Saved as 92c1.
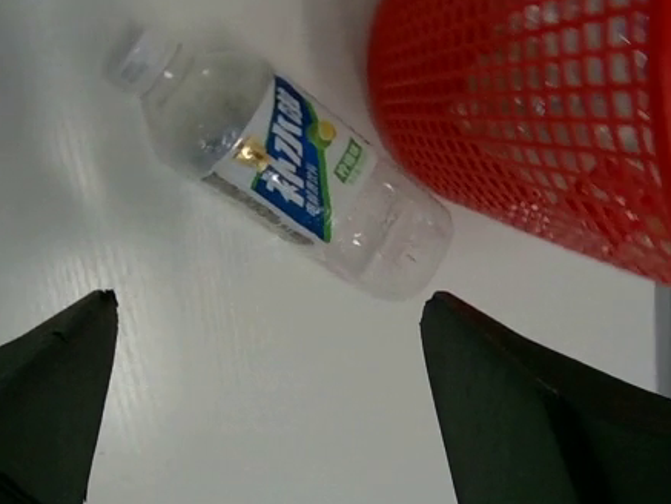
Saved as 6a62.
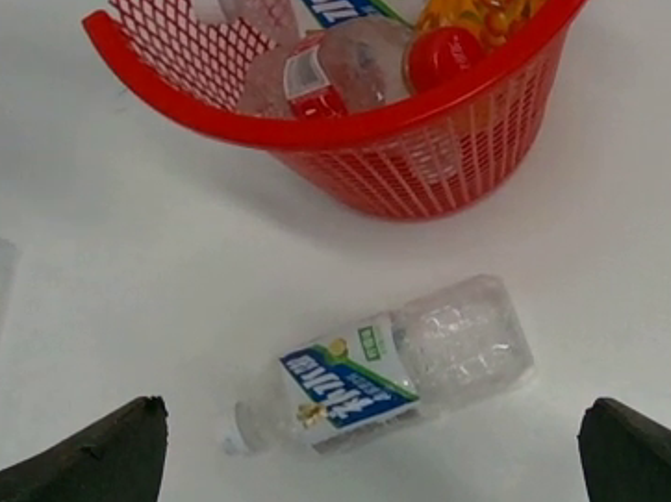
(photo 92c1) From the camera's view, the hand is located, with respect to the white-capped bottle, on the right.
